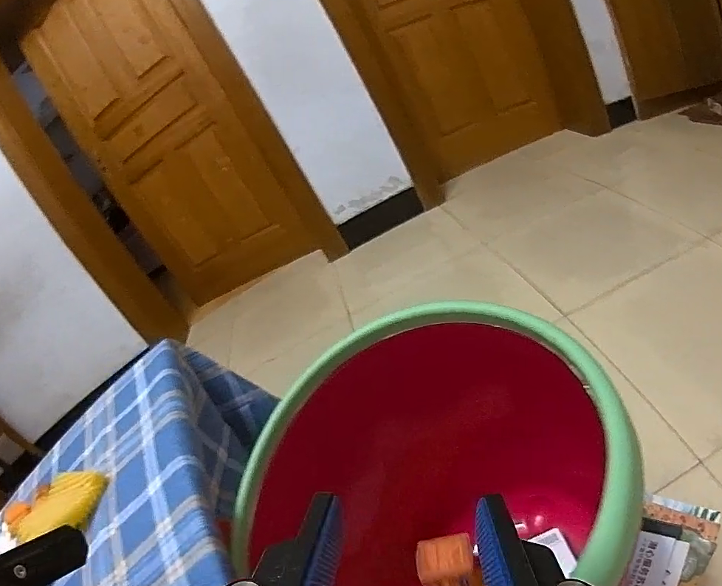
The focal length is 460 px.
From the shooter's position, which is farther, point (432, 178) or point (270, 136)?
point (432, 178)

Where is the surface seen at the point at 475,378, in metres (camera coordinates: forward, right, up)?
(0.304, 0.079, -0.058)

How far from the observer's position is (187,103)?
5.747ft

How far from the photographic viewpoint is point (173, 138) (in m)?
1.845

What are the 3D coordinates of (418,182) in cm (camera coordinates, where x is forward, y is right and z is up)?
(183.4, 22.6, 45.8)

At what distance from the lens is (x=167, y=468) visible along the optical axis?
0.275 meters

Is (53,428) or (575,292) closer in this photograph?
(575,292)

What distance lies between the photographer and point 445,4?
170.4cm

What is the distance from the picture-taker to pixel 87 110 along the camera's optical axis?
1757 millimetres

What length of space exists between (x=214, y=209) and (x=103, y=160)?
0.646 metres

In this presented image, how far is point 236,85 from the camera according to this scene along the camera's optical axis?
5.074 feet

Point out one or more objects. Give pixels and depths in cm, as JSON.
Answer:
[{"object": "glossy round basin", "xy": [614, 457], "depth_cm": 15.1}]

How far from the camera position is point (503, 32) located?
179.3 centimetres

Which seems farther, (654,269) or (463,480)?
(654,269)

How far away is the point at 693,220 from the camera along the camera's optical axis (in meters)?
1.060

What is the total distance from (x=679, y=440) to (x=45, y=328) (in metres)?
2.337

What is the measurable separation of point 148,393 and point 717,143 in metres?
2.003

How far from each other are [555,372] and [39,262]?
6.830ft
